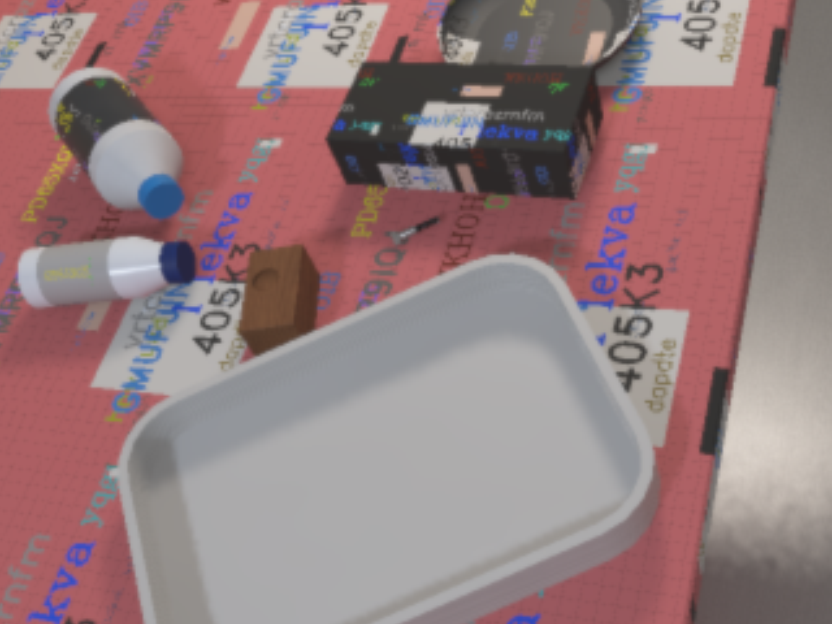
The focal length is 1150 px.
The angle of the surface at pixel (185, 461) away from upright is 90 deg.
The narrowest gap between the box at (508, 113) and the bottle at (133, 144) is 4.4in.
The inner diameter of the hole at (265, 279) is 0.7in.
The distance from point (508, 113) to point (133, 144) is 10.7in.
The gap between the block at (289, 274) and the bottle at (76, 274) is 2.2in.
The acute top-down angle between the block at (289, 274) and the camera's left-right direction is 88 deg.
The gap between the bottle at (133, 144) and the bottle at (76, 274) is 0.8in.
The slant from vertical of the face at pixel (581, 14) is 90 deg.
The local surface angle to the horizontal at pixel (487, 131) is 0 deg.
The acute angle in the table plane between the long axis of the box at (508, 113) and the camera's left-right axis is 19 deg.
